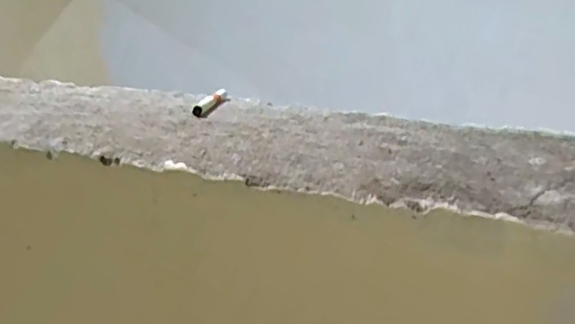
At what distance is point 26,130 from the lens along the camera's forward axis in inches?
17.13

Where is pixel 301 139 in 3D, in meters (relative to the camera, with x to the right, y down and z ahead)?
(0.010, -0.016, 0.399)

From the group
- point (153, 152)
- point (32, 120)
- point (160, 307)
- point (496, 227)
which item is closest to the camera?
point (496, 227)

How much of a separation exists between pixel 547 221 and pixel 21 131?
1.203 feet

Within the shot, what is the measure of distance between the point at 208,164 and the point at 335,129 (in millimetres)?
97

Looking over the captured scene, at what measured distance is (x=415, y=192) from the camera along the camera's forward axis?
341mm

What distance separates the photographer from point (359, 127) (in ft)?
1.373

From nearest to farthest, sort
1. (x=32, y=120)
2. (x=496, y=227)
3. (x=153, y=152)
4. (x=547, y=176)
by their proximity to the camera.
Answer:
(x=496, y=227) → (x=547, y=176) → (x=153, y=152) → (x=32, y=120)

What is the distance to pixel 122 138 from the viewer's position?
41.1cm

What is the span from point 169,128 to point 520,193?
0.803 feet

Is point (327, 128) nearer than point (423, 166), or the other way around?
point (423, 166)

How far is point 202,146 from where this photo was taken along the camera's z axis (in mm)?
398

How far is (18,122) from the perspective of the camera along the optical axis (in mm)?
445

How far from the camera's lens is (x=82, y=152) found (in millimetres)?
403

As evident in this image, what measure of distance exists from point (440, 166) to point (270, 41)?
1739mm

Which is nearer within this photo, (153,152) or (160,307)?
(153,152)

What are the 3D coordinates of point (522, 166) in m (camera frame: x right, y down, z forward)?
(0.147, 0.003, 0.361)

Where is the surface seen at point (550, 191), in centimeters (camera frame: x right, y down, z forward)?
(15.2, 1.7, 33.4)

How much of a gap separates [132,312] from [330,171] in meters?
0.816

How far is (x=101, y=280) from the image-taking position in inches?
39.60

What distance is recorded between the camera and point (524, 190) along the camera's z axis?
338 millimetres

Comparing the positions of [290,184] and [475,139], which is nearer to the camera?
[290,184]
